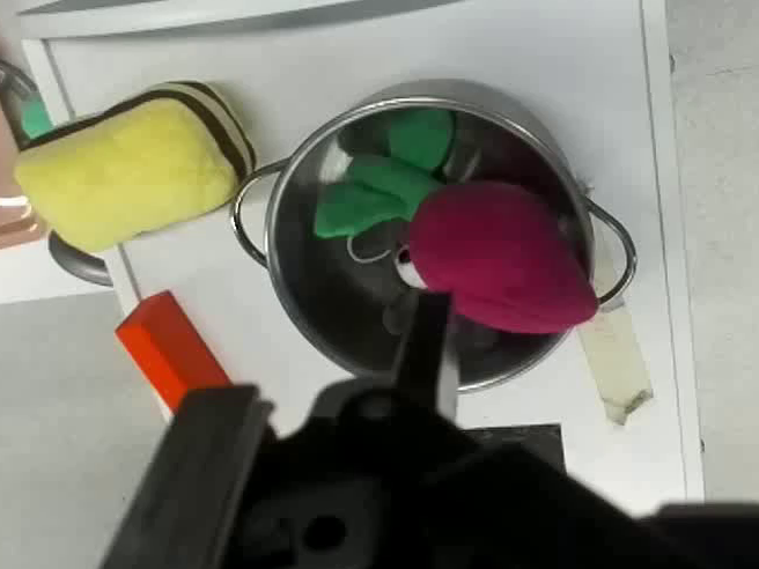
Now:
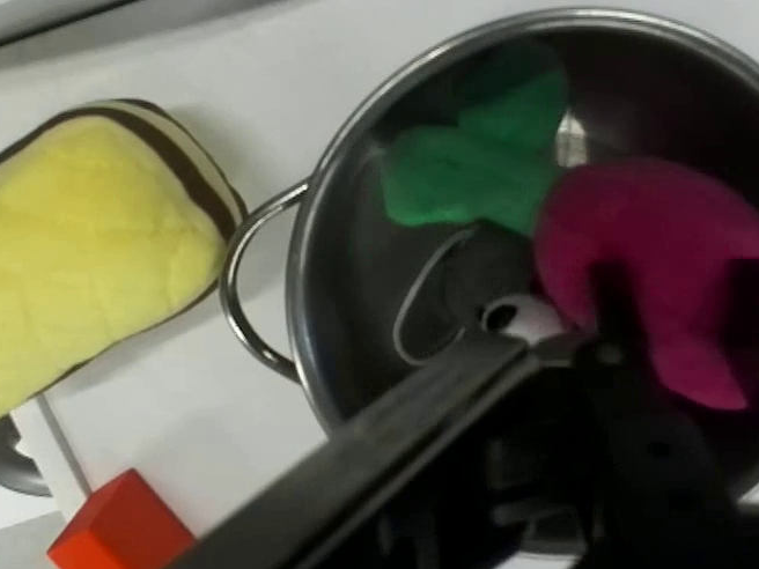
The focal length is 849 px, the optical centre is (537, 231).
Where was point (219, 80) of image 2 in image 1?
[249, 70]
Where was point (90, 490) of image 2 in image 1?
[141, 298]
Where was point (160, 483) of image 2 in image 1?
[182, 300]
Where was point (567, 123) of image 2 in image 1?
[459, 137]
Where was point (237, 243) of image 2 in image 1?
[243, 186]
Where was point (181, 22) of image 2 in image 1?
[230, 31]
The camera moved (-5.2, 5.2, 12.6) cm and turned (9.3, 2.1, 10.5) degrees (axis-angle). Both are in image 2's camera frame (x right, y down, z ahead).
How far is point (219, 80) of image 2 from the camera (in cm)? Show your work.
In image 1: (249, 70)
Lens distortion: small
Corrected for the turn = (249, 70) rotated by (-9.3, -2.1, -10.5) degrees = (206, 265)
Parallax in y = 265 − 80 = 185 px
Pixels from centre = 265 − 231 = 34 px
Depth = (focal length × move down − pixels from centre × move ahead) ÷ parallax = (849 × 5.2 − 34 × 12.6) ÷ 185 = (4414.8 − 428.4) ÷ 185 = 3986.4 ÷ 185 = 21.5 cm
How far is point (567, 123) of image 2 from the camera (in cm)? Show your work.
In image 1: (459, 137)
Lens distortion: small
Corrected for the turn = (459, 137) rotated by (-9.3, -2.1, -10.5) degrees = (425, 293)
Parallax in y = 293 − 123 = 170 px
Pixels from centre = 293 − 231 = 62 px
Depth = (focal length × move down − pixels from centre × move ahead) ÷ parallax = (849 × 5.2 − 62 × 12.6) ÷ 170 = (4414.8 − 781.2) ÷ 170 = 3633.6 ÷ 170 = 21.4 cm
